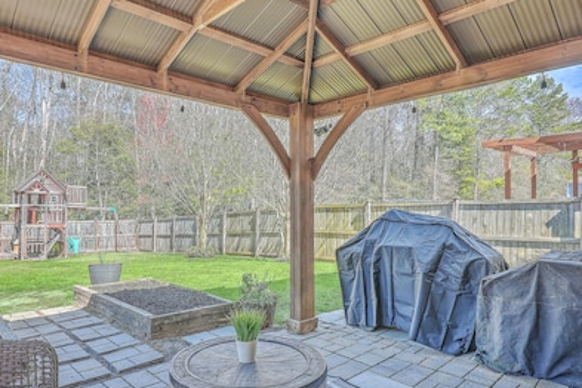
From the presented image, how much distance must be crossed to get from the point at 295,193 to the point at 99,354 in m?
2.60

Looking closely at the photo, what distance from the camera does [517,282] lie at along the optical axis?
3738mm

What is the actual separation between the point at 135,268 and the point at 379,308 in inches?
256

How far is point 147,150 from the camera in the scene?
13.0 m

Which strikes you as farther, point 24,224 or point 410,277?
point 24,224

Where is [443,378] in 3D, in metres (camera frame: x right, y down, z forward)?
(1.29, 1.57, 3.50)

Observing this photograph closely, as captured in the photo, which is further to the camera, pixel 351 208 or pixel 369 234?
pixel 351 208

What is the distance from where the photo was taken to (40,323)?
473cm

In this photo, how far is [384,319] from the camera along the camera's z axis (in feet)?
15.8

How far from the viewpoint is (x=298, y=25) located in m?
4.01

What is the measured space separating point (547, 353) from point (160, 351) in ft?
11.3

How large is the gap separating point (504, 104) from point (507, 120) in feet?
1.80

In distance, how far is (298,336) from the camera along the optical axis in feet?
14.9

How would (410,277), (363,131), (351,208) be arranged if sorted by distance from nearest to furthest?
(410,277) → (351,208) → (363,131)

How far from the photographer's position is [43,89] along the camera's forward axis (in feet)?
49.7

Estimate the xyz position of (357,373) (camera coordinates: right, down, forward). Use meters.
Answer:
(0.57, 1.55, 3.53)

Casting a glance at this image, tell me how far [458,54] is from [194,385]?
3471 millimetres

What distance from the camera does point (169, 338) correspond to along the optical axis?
4.29 meters

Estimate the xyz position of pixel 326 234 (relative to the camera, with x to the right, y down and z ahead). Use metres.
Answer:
(0.86, 1.03, 10.26)

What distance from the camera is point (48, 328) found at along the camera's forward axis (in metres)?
4.56

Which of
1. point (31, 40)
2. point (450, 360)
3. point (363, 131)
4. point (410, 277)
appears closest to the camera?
point (31, 40)

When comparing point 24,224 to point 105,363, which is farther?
point 24,224

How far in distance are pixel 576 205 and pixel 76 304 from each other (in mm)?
7888
